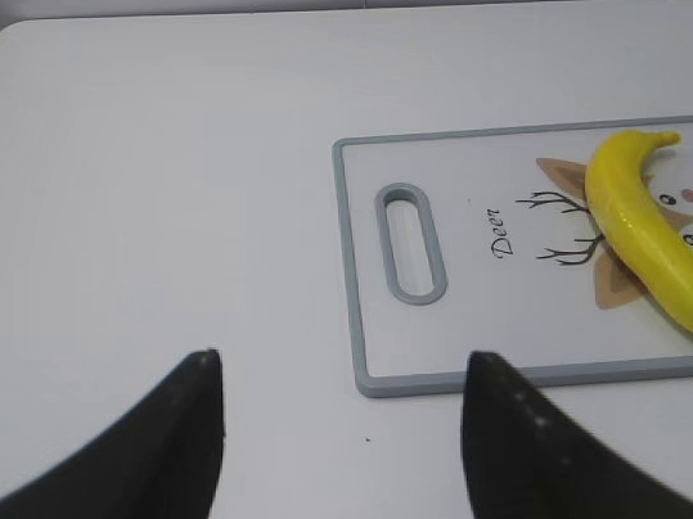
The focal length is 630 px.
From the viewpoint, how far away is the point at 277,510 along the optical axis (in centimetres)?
34.1

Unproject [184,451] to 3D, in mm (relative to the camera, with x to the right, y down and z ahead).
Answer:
(-24, 28, 95)

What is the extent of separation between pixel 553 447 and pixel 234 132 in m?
0.486

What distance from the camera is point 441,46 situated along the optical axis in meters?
0.614

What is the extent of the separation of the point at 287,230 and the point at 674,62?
405 millimetres

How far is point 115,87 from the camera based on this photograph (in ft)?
1.900

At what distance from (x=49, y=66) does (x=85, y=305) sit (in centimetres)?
30.3

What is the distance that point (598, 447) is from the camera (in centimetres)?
8.7

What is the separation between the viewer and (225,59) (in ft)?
1.987

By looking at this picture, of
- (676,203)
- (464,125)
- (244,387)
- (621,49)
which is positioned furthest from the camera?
(621,49)

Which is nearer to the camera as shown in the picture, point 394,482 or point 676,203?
point 394,482

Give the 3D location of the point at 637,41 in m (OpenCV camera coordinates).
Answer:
(0.281, -0.212, 0.614)

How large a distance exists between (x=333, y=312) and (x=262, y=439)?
0.095 metres

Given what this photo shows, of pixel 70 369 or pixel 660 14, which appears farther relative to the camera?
pixel 660 14

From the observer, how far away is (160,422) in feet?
0.296

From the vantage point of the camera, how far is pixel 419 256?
17.60 inches

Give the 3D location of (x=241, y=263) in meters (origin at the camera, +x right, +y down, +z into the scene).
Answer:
(-0.075, 0.003, 0.445)

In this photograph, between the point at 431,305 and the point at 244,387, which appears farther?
the point at 431,305

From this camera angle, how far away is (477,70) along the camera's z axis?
58.8 cm

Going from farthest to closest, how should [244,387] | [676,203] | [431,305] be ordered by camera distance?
[676,203], [431,305], [244,387]

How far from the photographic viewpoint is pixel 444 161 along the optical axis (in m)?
0.504

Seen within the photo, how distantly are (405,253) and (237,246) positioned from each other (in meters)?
0.122

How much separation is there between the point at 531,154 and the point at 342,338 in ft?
0.743
